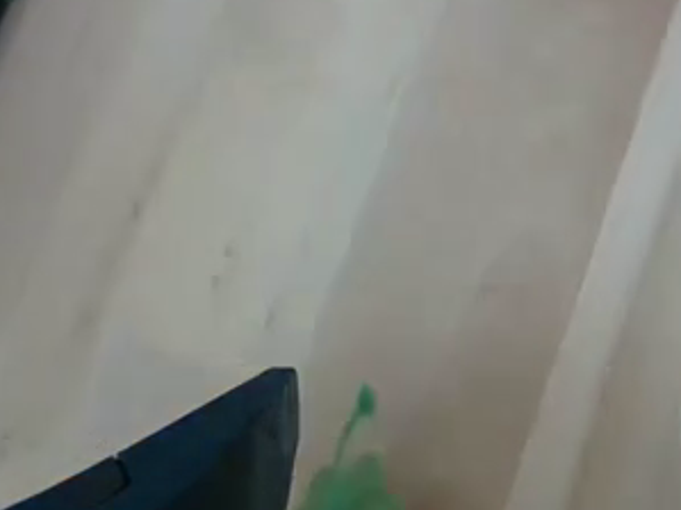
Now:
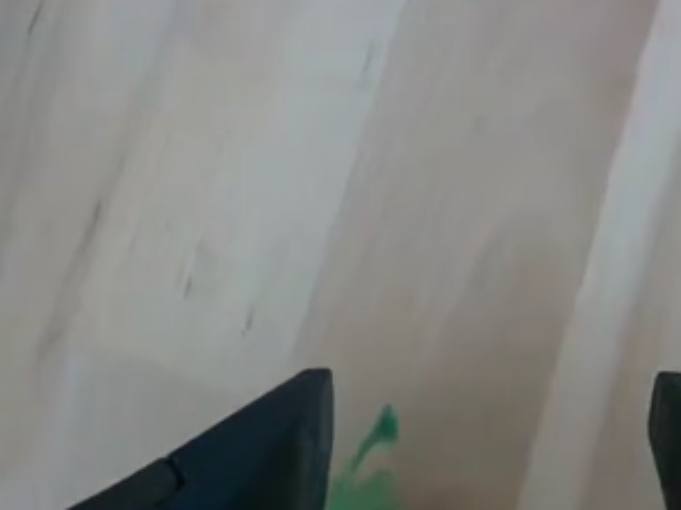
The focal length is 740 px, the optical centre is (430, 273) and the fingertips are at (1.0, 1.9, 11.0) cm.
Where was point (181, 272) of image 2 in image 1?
[208, 269]
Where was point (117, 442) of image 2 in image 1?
[135, 422]
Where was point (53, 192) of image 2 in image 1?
[92, 190]
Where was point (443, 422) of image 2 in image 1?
[444, 412]
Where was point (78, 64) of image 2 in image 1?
[122, 71]
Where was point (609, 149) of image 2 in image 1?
[609, 176]
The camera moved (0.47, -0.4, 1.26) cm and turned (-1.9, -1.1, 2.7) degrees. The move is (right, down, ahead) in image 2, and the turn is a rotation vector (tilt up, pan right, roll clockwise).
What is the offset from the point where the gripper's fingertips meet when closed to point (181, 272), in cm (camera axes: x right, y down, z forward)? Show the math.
Match in image 1: (208, 269)
Lens distortion: small
Without the rotation = (208, 269) rotated by (1.9, 1.1, -2.7) degrees = (223, 255)
Shift in x = 223 - 181 = 42 px
Pixels from centre = 223 - 430 = -207 px
Depth = (focal length · move right - pixels from centre · move ahead) / shift = (740 · 0.47 - (-207) · 1.26) / 42 = (347.8 - (-260.82)) / 42 = 608.62 / 42 = 14.5 cm
Right of the camera = (x - centre x) · depth / focal length = (181 - 430) · 14.5 / 740 = -4.9 cm
Down from the camera = (y - centre y) · depth / focal length = (272 - 273) · 14.5 / 740 = 0.0 cm
From the fingertips = (right, down, depth) - fingertips = (-4.9, 0.0, 14.5) - (1.0, 1.9, 11.0) = (-5.9, -1.9, 3.5) cm
Between the fingers? no
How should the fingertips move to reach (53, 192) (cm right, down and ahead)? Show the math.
Match in image 1: (92, 190)
Lens distortion: small
Without the rotation = (92, 190) rotated by (1.9, 1.1, -2.7) degrees = (104, 182)
Shift in x = 104 - 53 = 51 px
Pixels from centre = 104 - 430 = -326 px
Depth = (focal length · move right - pixels from centre · move ahead) / shift = (740 · 0.47 - (-326) · 1.26) / 51 = (347.8 - (-410.76)) / 51 = 758.56 / 51 = 14.9 cm
Right of the camera = (x - centre x) · depth / focal length = (53 - 430) · 14.9 / 740 = -7.6 cm
Down from the camera = (y - centre y) · depth / focal length = (192 - 273) · 14.9 / 740 = -1.6 cm
From the fingertips = (right, down, depth) - fingertips = (-7.6, -1.6, 14.9) - (1.0, 1.9, 11.0) = (-8.6, -3.5, 3.9) cm
Between the fingers? no
